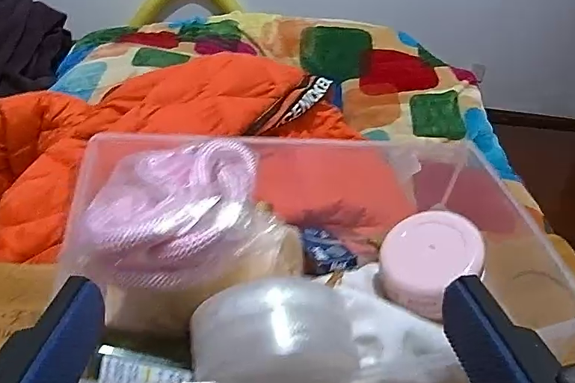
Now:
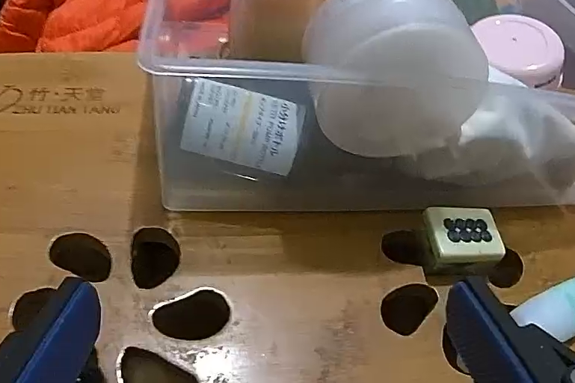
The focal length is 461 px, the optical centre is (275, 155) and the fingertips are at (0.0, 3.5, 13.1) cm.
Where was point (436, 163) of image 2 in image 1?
out of view
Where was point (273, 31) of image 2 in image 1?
[165, 310]
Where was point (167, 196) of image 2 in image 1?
out of view
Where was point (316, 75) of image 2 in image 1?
out of view
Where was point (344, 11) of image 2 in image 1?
[214, 327]
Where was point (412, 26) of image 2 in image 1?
[269, 352]
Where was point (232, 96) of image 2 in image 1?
[133, 373]
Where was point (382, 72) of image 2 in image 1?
out of view
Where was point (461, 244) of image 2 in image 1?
out of view
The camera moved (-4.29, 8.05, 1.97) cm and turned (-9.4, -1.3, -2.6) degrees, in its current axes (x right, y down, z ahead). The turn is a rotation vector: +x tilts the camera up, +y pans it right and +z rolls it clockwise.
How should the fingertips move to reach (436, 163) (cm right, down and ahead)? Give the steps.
Same point in image 1: out of view, so can't triangulate
Depth: about 18.1 cm
Right of the camera: about 6.6 cm
Down from the camera: about 0.3 cm
From the fingertips = (right, down, depth) - fingertips = (6.6, 0.3, 18.1) - (0.0, 3.5, 13.1) = (6.6, -3.2, 5.0) cm
Between the fingers? no
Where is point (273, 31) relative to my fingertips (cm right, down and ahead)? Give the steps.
Same point in image 1: (165, 310)
Lens distortion: noticeable, but triangulation still works here
With the camera's turn undone = (165, 310) rotated by (9.4, 1.3, 2.6) degrees = (175, 224)
Shift in y = 224 - 31 = 193 px
Pixels from centre = 224 - 155 = 69 px
Depth = (focal length * move down - pixels from centre * move ahead) / shift = (461 * 8.05 - 69 * 1.97) / 193 = (3711.05 - 135.93) / 193 = 3575.12 / 193 = 18.5 cm
Right of the camera = (x - centre x) * depth / focal length = (273 - 275) * 18.5 / 461 = -0.1 cm
Down from the camera = (y - centre y) * depth / focal length = (31 - 155) * 18.5 / 461 = -5.0 cm
From the fingertips = (right, down, depth) - fingertips = (-0.1, -5.0, 18.5) - (0.0, 3.5, 13.1) = (-0.1, -8.5, 5.4) cm
Between the fingers? no
